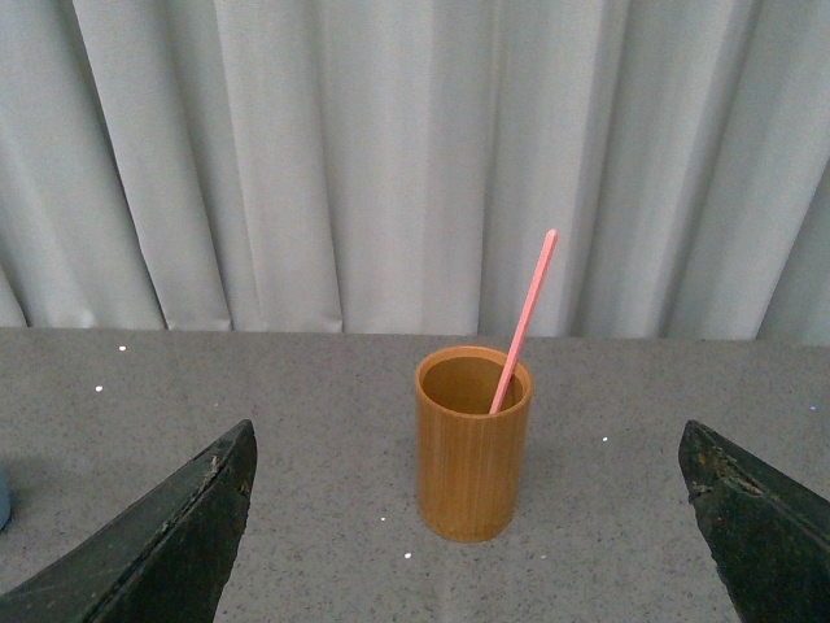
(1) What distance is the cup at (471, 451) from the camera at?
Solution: approx. 35 cm
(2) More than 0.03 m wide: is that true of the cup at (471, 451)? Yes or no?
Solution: yes
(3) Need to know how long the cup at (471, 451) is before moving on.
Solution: approx. 15 cm
